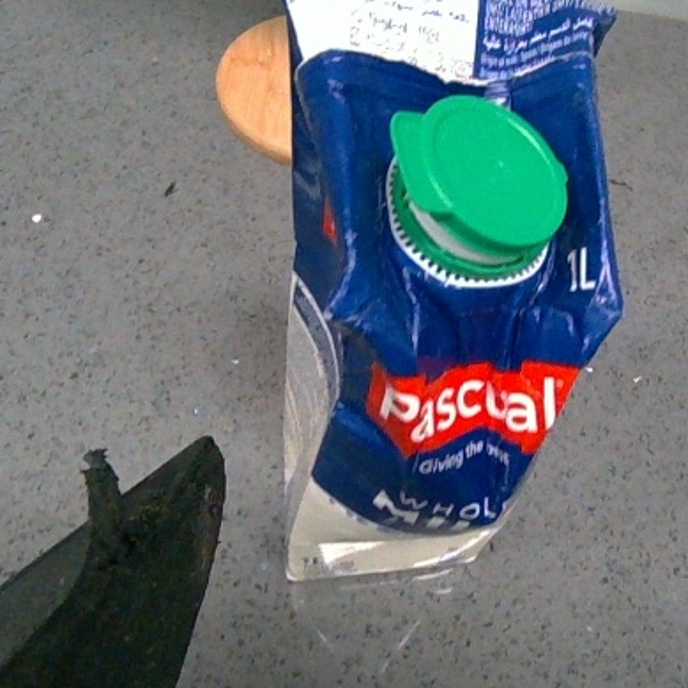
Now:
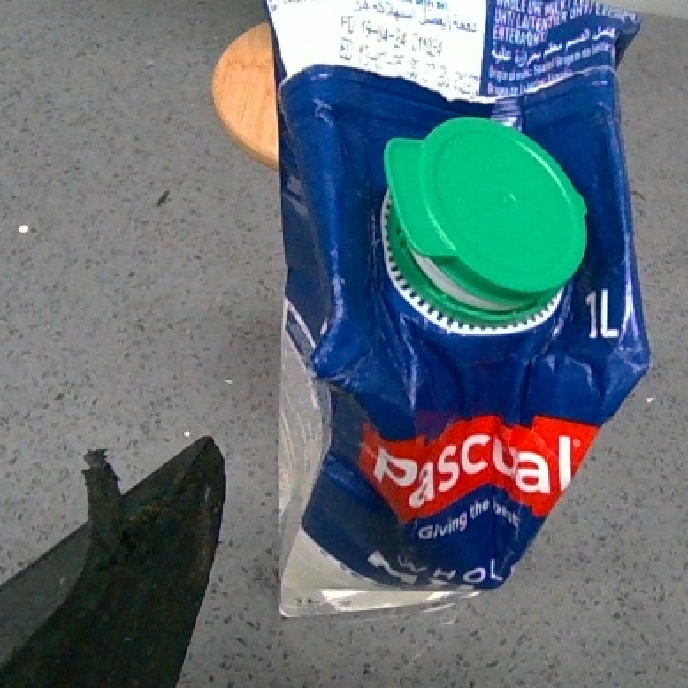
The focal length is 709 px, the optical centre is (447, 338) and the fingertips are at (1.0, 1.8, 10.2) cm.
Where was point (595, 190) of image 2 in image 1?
[575, 161]
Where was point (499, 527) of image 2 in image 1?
[492, 467]
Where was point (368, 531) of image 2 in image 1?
[374, 472]
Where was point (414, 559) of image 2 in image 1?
[416, 494]
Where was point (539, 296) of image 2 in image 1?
[525, 251]
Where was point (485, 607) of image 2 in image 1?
[480, 572]
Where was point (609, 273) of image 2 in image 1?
[587, 233]
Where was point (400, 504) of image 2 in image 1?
[404, 440]
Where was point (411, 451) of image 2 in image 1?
[414, 388]
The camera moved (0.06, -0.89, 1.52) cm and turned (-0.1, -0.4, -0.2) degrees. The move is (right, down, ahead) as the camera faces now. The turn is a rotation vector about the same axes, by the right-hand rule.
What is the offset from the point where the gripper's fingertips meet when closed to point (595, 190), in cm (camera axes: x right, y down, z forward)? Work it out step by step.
Match in image 1: (575, 161)
Lens distortion: small
Without the rotation = (575, 161) rotated by (0.1, 0.4, 0.2) degrees = (581, 160)
Disparity in y = 160 − 190 = -30 px
Pixels from centre = 160 − 338 = -178 px
Depth = (focal length × move down − pixels from centre × move ahead) ÷ disparity = (709 × (-0.89) − (-178) × 1.52) ÷ (-30) = (-631.01 − (-270.56)) ÷ (-30) = -360.45 ÷ (-30) = 12.0 cm
Right of the camera = (x − centre x) × depth ÷ focal length = (595 − 447) × 12.0 ÷ 709 = 2.5 cm
Down from the camera = (y − centre y) × depth ÷ focal length = (190 − 338) × 12.0 ÷ 709 = -2.5 cm
Offset = (right, down, depth) − fingertips = (2.5, -2.5, 12.0) − (1.0, 1.8, 10.2) = (1.5, -4.3, 1.8) cm
Would closing now pinch that exact spot? no
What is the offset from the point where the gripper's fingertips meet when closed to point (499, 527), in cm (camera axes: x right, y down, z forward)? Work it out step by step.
Match in image 1: (492, 467)
Lens distortion: small
Without the rotation = (492, 467) rotated by (0.1, 0.4, 0.2) degrees = (497, 466)
Disparity in y = 466 − 527 = -61 px
Pixels from centre = 466 − 338 = 128 px
Depth = (focal length × move down − pixels from centre × move ahead) ÷ disparity = (709 × (-0.89) − 128 × 1.52) ÷ (-61) = (-631.01 − 194.56) ÷ (-61) = -825.57 ÷ (-61) = 13.5 cm
Right of the camera = (x − centre x) × depth ÷ focal length = (499 − 447) × 13.5 ÷ 709 = 1.0 cm
Down from the camera = (y − centre y) × depth ÷ focal length = (527 − 338) × 13.5 ÷ 709 = 3.6 cm
Offset = (right, down, depth) − fingertips = (1.0, 3.6, 13.5) − (1.0, 1.8, 10.2) = (0.0, 1.8, 3.3) cm
Would closing now pinch that exact spot? no
